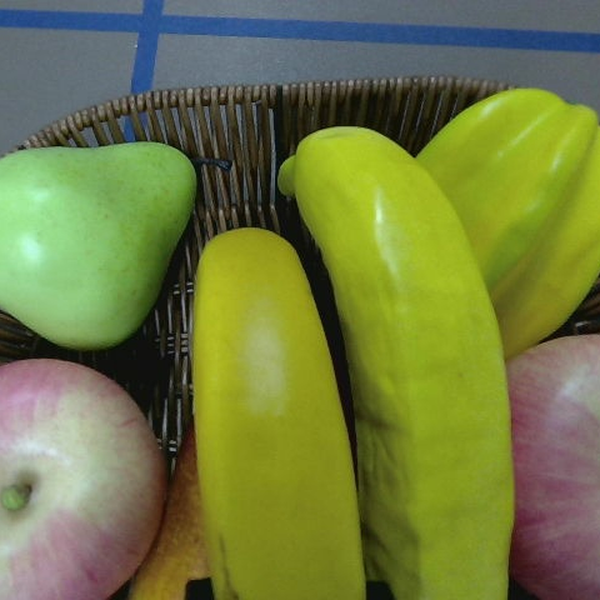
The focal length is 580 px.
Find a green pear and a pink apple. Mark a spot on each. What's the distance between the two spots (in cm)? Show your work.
Green pear: pixel (64, 234), depth ~ 17.7 cm
Pink apple: pixel (25, 493), depth ~ 16.2 cm
Offset in the image plane ~ 7.5 cm
Depth offset = 17.7 - 16.2 = 1.5 cm
Straight-line distance = sqrt(offset in the image plane**2 + depth offset**2) = sqrt(7.5**2 + 1.5**2) = 7.6 cm
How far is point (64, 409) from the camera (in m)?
0.17
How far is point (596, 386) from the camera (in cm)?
16.0
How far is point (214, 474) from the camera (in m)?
0.13
